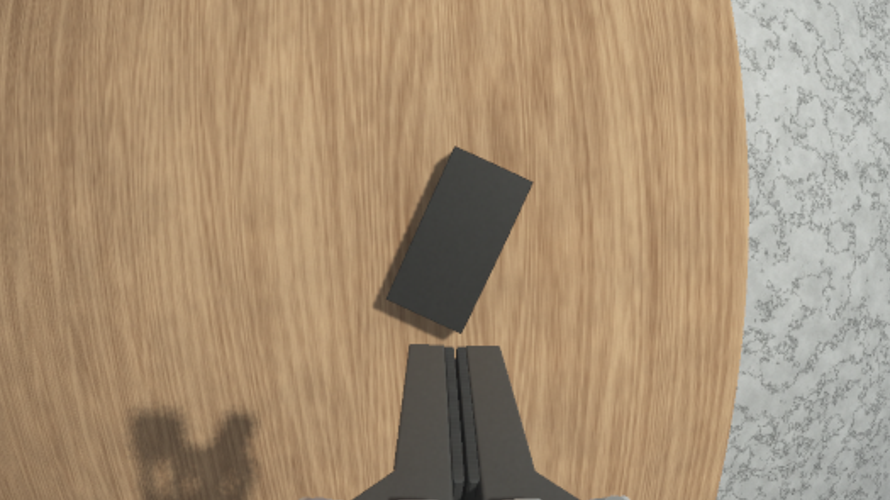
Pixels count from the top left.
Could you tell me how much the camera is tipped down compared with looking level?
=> 83°
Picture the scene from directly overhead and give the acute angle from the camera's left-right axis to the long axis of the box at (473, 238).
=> 65°
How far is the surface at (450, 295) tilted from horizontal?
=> 0°
